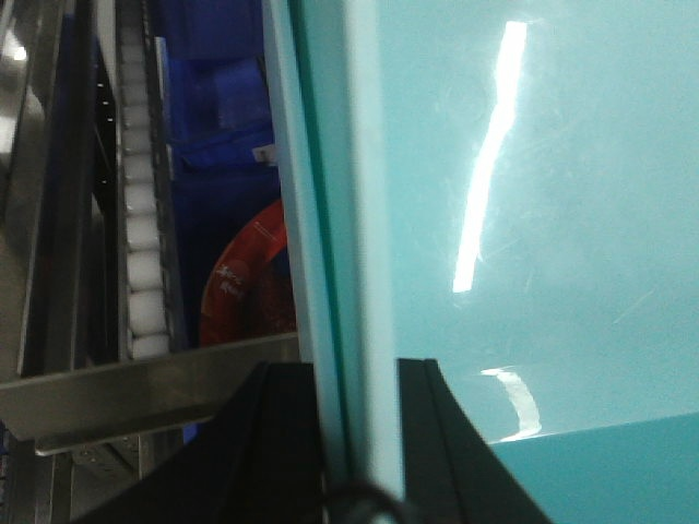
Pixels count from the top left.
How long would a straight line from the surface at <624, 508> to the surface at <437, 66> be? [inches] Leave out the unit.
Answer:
6.8
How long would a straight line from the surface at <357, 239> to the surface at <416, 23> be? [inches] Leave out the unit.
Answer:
4.4
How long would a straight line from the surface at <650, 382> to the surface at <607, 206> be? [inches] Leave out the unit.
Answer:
2.9
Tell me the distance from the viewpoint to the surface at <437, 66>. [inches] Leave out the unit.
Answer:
6.7
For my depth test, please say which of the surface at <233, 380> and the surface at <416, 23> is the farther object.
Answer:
surface at <233, 380>
